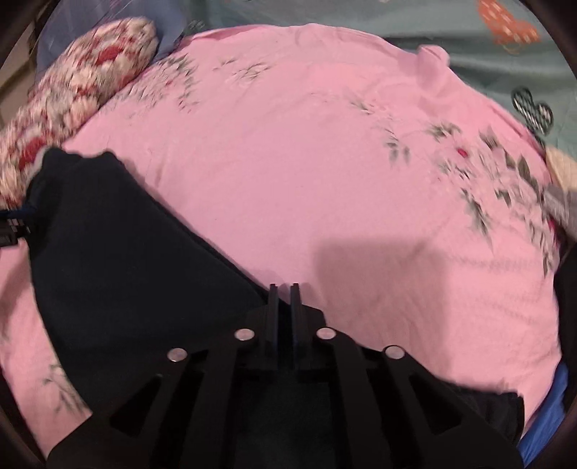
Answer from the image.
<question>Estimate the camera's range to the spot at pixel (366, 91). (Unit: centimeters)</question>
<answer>~23.1 centimeters.</answer>
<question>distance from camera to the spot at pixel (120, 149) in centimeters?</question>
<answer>~22.1 centimeters.</answer>
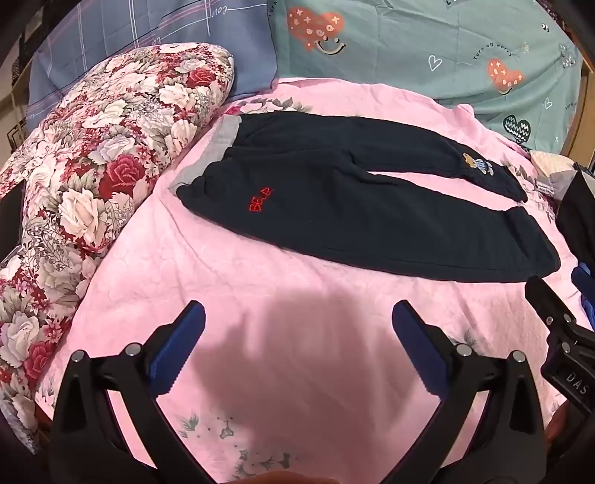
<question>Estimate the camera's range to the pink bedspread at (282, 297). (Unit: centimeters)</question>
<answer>~20.8 centimeters.</answer>
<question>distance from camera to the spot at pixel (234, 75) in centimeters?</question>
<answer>~47.9 centimeters.</answer>
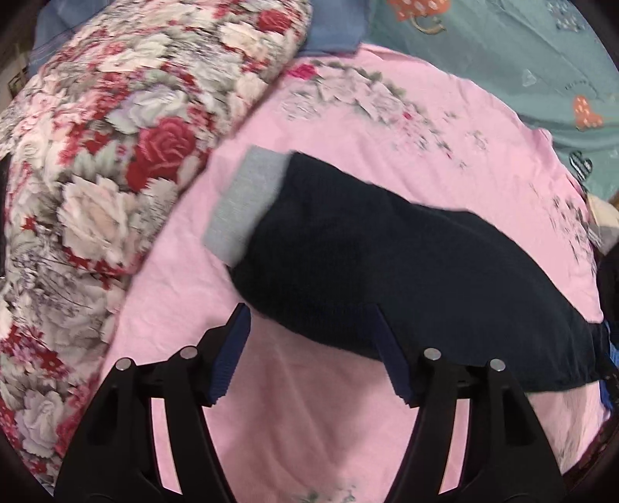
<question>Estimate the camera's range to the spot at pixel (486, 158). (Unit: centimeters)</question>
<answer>~30.9 centimeters.</answer>
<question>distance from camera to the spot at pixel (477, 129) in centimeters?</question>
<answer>~33.2 centimeters.</answer>
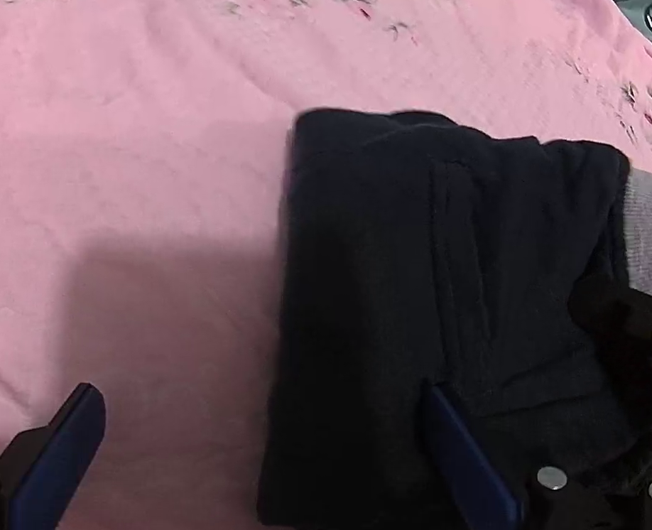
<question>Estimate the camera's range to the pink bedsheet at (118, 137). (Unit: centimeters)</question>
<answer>~16.9 centimeters.</answer>
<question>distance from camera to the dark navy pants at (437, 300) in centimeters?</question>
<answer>~12.5 centimeters.</answer>
